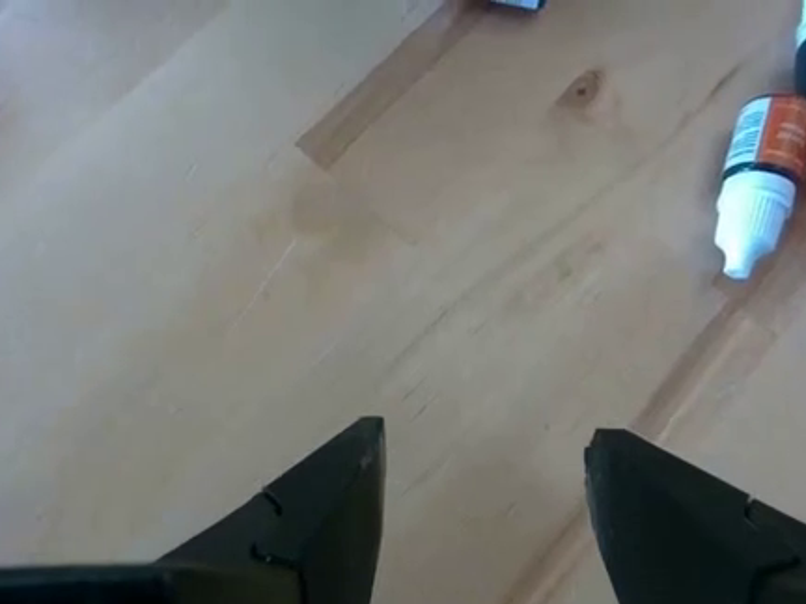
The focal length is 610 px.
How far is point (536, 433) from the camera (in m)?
0.152
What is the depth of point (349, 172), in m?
0.163
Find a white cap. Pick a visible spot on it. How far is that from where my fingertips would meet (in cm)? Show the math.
Where the fingertips would meet: at (491, 447), depth ≈ 11.0 cm
White cap: at (756, 198), depth ≈ 15.0 cm
Forward = object depth − fingertip depth = 15.0 − 11.0 = 4.0 cm
Right of the fingertips ≈ 7.0 cm
Down from the fingertips ≈ -5.5 cm
Straight-line distance = √(forward² + right² + down²) = √(4.0² + 7.0² + (-5.5)²) = 9.8 cm
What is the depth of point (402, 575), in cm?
14.5
